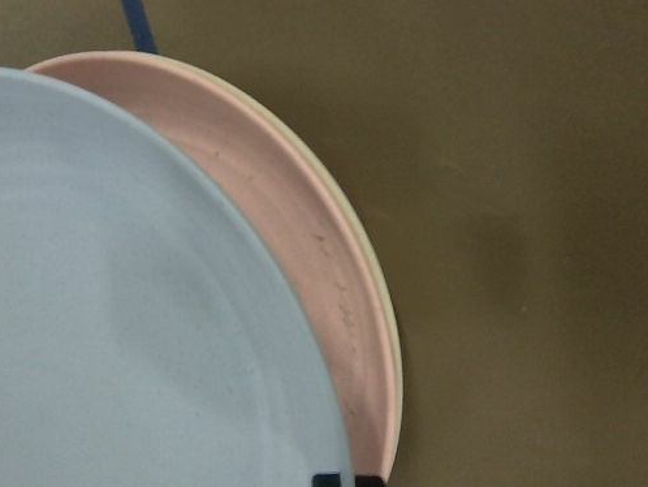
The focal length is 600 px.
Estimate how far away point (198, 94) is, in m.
0.21
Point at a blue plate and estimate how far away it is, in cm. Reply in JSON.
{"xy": [74, 306], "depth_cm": 19.8}
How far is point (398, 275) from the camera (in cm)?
21.7
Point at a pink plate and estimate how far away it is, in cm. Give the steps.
Pixel: (270, 189)
Opposite edges: (124, 52), (401, 395)
Size in the image = sqrt((401 - 124)**2 + (395 - 52)**2) = 441 px
Real size ~ 14.9 cm
Distance from the camera = focal length * real size / size in the image = 600 * 14.9 / 441 = 20.3 cm
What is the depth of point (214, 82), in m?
0.20
